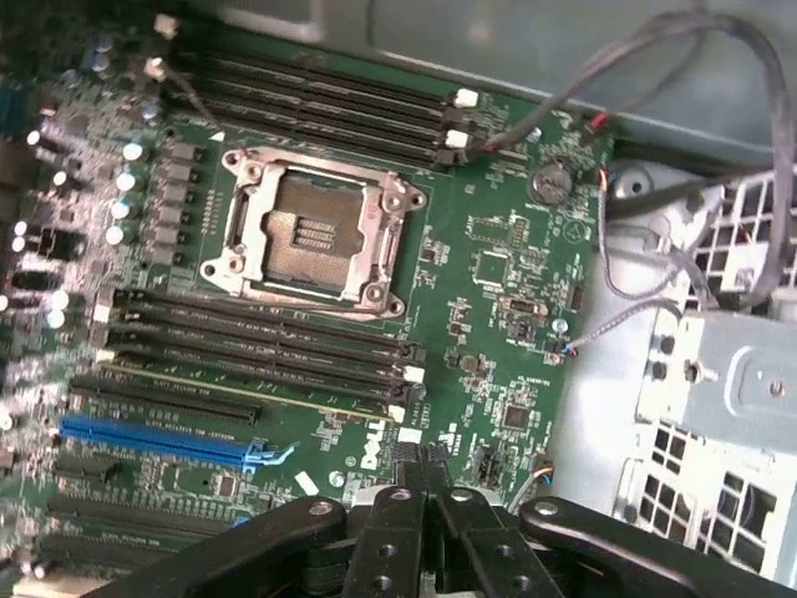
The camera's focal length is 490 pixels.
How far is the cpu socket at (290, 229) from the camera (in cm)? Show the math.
Actual size ≈ 8.4 cm
Endpoints: (228, 217), (398, 251)
Size in pixels = √((398 - 228)² + (251 - 217)²) = 173 px
Distance = focal length · actual size / size in pixels = 490 · 8.4 / 173 = 23.8 cm
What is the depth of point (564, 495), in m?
0.27
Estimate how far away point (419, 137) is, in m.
0.25
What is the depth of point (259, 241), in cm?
24.0
